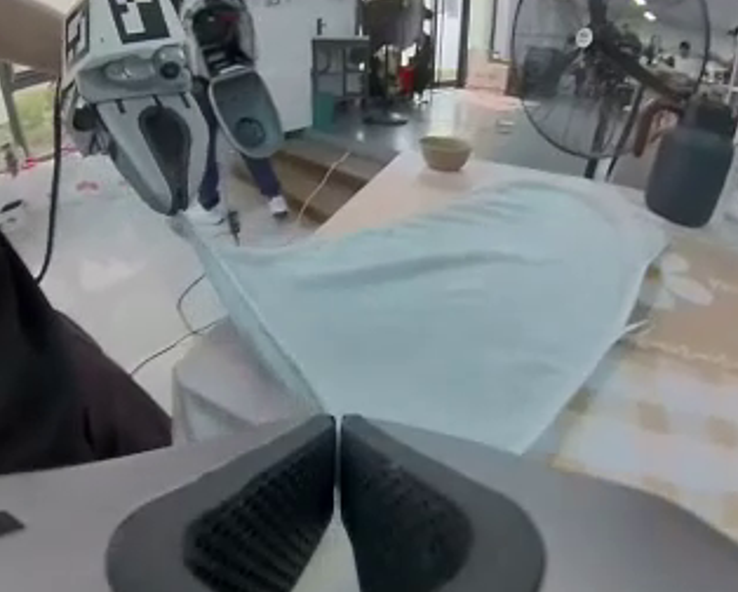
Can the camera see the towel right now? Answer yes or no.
yes
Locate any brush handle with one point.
not visible
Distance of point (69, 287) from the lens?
1594 mm
